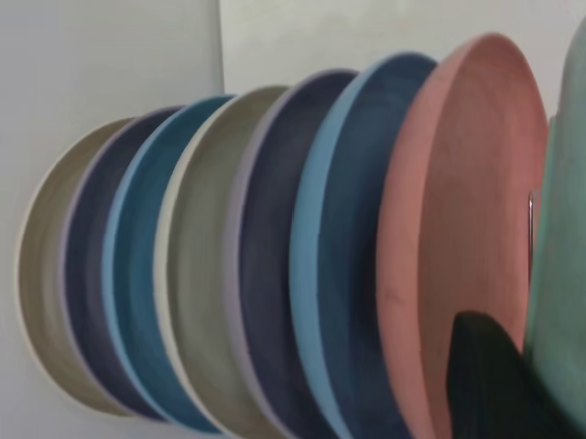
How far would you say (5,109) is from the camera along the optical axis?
1.129ft

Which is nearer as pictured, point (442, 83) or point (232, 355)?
point (442, 83)

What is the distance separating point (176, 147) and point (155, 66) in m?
0.17

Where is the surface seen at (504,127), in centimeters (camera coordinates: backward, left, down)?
(-30.2, -10.9, -5.3)

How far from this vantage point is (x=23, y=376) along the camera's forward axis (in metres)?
0.35

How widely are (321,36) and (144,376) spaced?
290 mm

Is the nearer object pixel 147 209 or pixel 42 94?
pixel 147 209

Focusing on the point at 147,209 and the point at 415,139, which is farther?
the point at 147,209

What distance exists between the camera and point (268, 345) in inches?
9.60

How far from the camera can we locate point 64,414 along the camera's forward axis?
36.8 centimetres

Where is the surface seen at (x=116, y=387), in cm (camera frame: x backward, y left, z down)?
(-30.2, 9.7, 8.6)

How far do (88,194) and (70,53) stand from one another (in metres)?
0.14

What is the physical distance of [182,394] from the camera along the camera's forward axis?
0.959 feet

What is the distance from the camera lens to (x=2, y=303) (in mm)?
337

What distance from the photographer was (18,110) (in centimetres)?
35.1

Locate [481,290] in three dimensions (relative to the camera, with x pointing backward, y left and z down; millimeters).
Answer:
(-298, -96, 34)

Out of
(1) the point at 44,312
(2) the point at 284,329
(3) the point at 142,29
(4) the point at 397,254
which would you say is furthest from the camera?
(3) the point at 142,29

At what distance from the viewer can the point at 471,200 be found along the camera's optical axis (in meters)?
0.29

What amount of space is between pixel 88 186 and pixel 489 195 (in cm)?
21.4

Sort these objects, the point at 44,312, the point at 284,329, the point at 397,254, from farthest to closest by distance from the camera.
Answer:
the point at 44,312 → the point at 284,329 → the point at 397,254

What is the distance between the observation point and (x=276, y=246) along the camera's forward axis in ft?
0.83

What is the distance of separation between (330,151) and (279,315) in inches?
3.16

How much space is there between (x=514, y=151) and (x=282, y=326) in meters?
0.16
